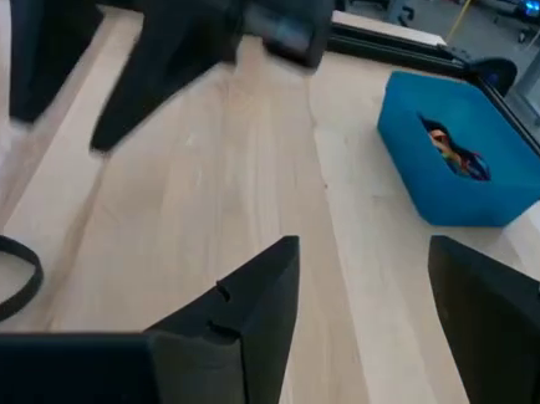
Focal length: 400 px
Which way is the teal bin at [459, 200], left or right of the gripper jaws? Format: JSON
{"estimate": "right"}
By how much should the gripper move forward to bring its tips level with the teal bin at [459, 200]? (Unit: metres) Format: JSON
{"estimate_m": 0.237}
